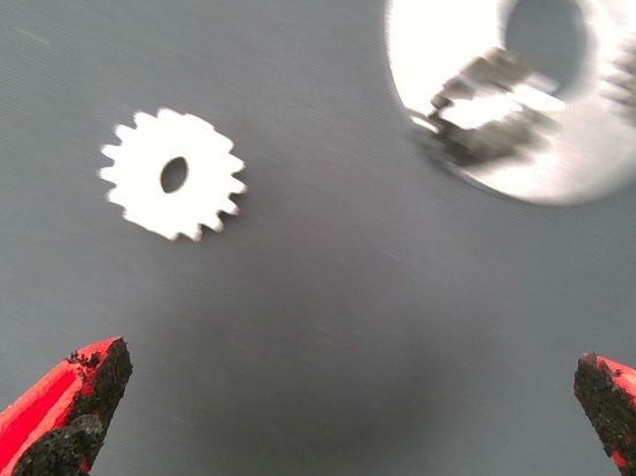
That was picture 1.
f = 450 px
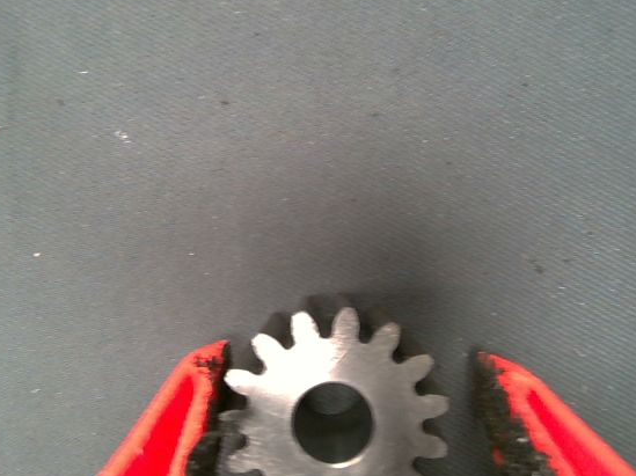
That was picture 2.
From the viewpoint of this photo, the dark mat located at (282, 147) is 107 mm away.
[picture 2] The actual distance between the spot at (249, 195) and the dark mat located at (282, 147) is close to 13 mm.
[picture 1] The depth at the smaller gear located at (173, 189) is 171 mm.
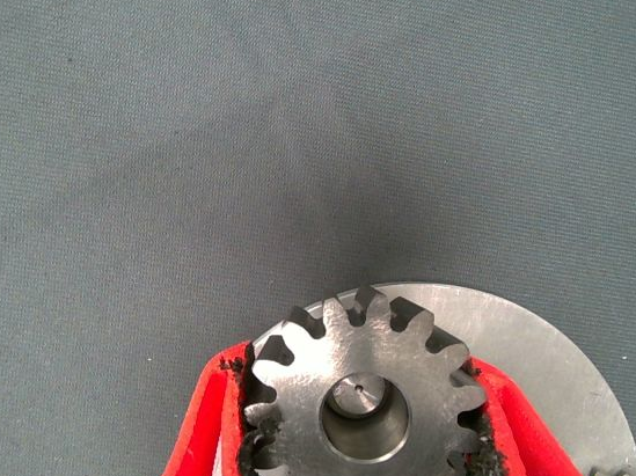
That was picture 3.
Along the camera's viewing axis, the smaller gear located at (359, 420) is 85 mm out.
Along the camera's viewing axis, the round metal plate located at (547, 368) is 127 mm out.
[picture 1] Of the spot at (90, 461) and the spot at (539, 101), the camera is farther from the spot at (539, 101).
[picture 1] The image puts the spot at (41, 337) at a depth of 171 mm.
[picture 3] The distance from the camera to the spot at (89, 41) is 120 mm.
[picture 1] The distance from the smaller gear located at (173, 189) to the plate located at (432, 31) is 129 mm.
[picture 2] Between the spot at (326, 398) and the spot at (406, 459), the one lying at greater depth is the spot at (326, 398).
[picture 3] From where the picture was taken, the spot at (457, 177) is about 133 mm away.
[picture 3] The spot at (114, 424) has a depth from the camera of 120 mm.
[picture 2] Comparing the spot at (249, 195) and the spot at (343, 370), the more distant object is the spot at (249, 195).
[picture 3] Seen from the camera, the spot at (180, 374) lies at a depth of 122 mm.
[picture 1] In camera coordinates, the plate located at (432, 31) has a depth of 199 mm.
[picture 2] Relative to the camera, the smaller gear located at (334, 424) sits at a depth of 99 mm.
